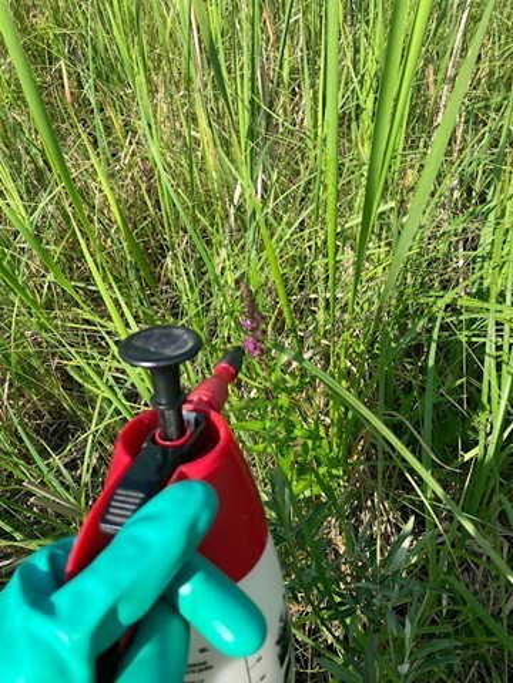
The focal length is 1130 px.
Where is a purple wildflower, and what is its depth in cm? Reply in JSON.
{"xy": [252, 323], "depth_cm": 140.5}
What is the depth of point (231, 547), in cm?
111.6
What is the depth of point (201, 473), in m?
1.074
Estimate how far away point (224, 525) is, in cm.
110.7
